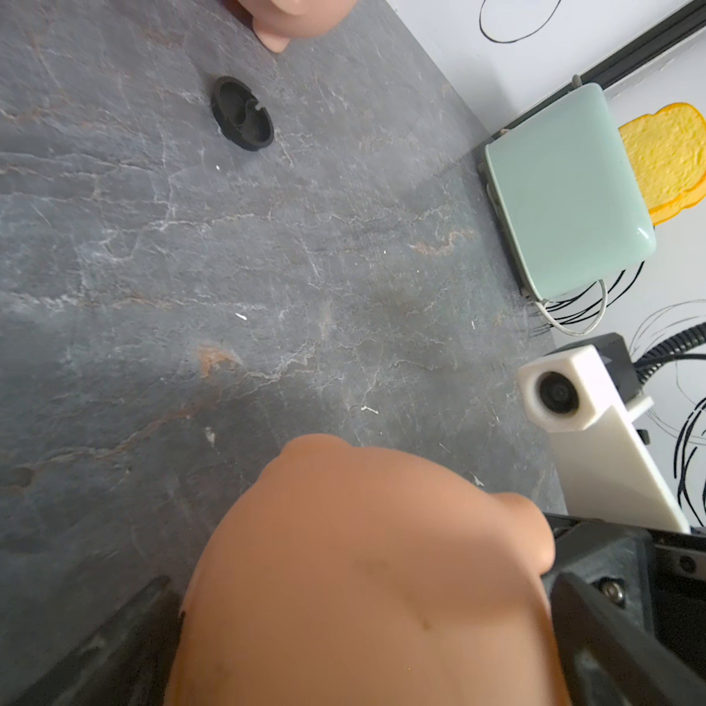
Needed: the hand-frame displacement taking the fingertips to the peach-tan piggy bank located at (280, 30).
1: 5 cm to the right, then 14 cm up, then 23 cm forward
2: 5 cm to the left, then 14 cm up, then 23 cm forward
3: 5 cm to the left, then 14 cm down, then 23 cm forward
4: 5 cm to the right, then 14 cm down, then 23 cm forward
2: 5 cm to the left, then 14 cm up, then 23 cm forward
